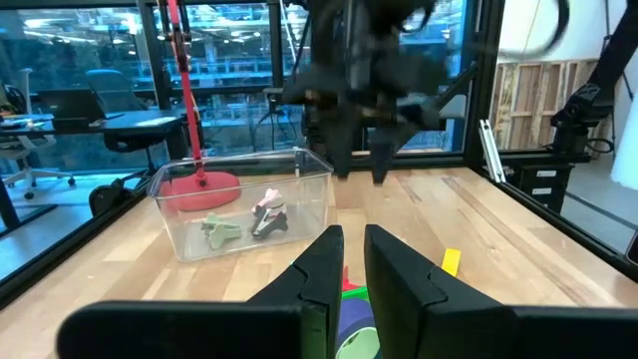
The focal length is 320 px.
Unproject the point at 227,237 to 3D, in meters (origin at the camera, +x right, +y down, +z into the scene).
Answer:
(-0.126, 0.074, 0.432)

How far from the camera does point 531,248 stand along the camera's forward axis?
43.8cm

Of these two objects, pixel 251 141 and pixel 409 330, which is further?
pixel 251 141

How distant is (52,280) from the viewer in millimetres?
394

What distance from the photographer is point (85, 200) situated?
274.0 cm

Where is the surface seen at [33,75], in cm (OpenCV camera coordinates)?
(-285.4, -106.3, 315.8)

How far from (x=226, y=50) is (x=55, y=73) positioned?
67.15 inches

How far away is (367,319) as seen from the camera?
0.794 feet

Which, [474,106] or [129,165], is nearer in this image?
[474,106]

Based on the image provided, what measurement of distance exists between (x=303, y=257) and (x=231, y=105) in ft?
11.63

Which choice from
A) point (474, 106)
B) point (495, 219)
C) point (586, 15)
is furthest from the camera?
point (586, 15)

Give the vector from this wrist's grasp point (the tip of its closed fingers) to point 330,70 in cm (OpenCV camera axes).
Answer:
(-0.2, -12.3, 18.7)

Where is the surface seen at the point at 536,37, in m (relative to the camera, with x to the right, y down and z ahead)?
(2.043, -1.382, 3.034)

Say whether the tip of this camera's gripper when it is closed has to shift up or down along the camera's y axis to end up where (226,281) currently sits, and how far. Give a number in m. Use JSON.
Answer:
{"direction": "down", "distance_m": 0.100}

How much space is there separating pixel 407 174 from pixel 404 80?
452mm

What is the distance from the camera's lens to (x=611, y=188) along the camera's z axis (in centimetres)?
275.6

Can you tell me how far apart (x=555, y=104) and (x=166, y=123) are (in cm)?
359.2

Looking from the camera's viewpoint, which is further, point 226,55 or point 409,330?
point 226,55

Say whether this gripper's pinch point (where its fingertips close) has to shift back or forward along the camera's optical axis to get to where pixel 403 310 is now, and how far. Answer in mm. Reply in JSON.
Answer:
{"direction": "back", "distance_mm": 42}

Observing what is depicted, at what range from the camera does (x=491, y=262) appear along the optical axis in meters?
0.41

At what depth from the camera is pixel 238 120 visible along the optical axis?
11.246ft

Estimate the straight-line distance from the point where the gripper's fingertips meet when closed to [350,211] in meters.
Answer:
0.45

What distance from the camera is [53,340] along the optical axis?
30.7 cm

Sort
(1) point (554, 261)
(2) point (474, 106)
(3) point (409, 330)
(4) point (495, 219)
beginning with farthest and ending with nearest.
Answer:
(2) point (474, 106)
(4) point (495, 219)
(1) point (554, 261)
(3) point (409, 330)

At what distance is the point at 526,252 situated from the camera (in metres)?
0.43

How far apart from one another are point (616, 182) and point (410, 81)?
3634 millimetres

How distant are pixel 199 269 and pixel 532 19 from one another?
3.72m
